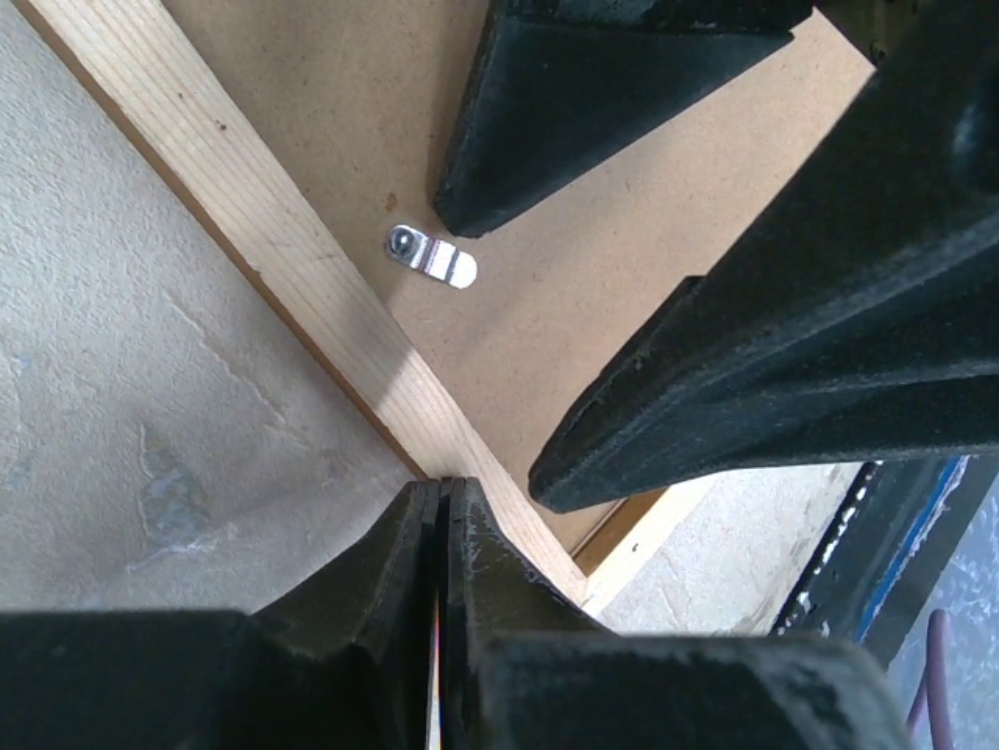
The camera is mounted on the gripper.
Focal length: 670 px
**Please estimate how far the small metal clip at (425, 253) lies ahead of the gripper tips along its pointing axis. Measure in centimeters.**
3.3 cm

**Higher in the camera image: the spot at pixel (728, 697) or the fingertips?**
the fingertips

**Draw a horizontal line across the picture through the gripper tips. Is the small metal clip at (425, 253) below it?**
no

